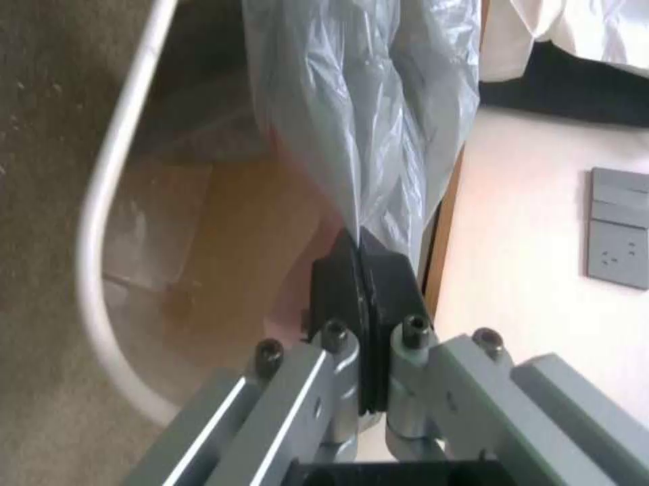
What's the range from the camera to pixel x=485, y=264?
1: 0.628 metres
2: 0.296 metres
1: 0.628 metres
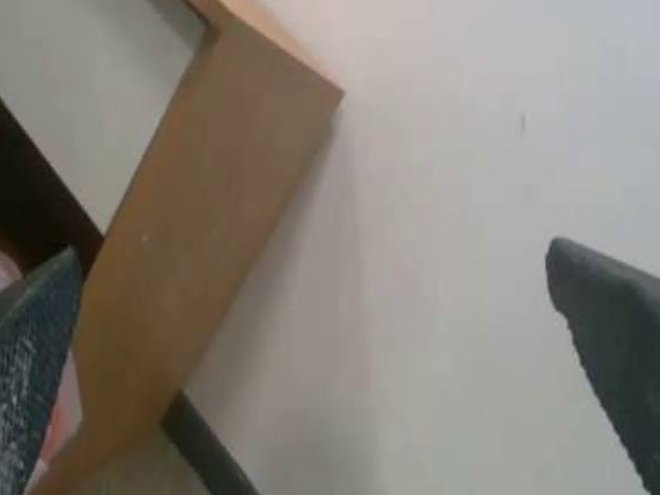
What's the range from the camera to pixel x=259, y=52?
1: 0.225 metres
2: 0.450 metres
2: 0.450 metres
